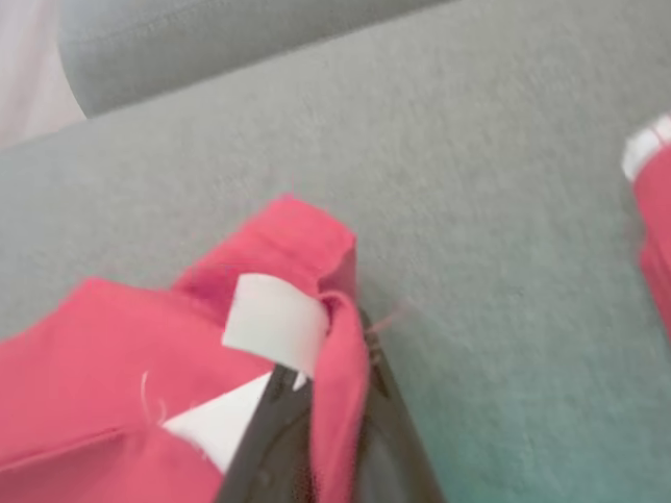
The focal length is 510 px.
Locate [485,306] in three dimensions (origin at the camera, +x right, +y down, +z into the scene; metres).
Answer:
(0.046, 0.017, 0.158)

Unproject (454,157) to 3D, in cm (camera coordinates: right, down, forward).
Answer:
(4.4, -3.4, 19.2)

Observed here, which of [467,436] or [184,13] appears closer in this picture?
[467,436]

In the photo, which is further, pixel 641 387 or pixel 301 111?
pixel 301 111

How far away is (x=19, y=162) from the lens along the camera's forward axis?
30.9cm

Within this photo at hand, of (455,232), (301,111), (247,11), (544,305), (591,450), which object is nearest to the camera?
(591,450)

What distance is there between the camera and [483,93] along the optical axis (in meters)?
0.20

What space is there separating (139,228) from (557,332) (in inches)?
6.95

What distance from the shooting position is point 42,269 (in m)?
0.24

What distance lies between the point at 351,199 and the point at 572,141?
7.9cm

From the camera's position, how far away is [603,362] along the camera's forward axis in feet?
0.46

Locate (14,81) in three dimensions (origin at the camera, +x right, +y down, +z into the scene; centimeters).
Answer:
(-69.9, -36.9, 111.4)

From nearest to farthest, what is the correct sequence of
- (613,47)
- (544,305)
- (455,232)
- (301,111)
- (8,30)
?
(544,305) → (455,232) → (613,47) → (301,111) → (8,30)

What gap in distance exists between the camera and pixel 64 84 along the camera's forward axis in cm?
103.2

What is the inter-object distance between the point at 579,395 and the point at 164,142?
22.1cm

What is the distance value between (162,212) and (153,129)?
6.8 cm

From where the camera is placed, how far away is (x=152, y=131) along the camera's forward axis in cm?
27.6

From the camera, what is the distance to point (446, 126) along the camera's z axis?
20.1 centimetres

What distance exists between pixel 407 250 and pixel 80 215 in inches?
6.72

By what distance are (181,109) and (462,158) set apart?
0.16 metres

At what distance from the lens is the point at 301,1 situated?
0.36 m

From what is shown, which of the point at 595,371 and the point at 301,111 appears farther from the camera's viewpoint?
the point at 301,111

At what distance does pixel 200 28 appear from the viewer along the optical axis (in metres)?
0.39
